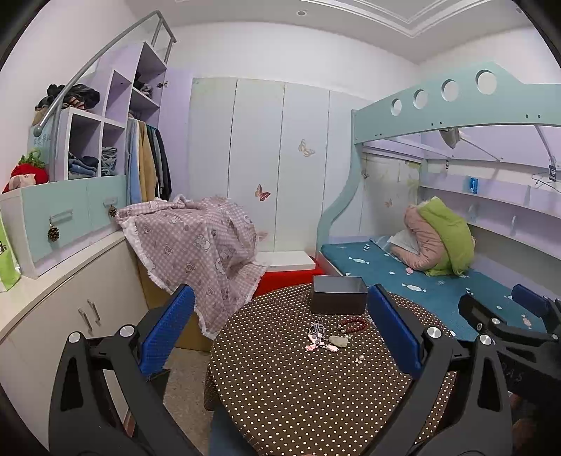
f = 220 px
The camera depth at the spot at pixel (x=446, y=277) is one hundred twenty centimetres.
The estimated depth of the spot at pixel (x=184, y=213) from the camera is one hundred one centimetres.
Relative to the camera, the spot at pixel (x=164, y=139) is deeper than the spot at pixel (x=150, y=156) by twenty-eight centimetres.
From the lens, the spot at pixel (x=428, y=162) is about one hundred eighty-four centimetres away.
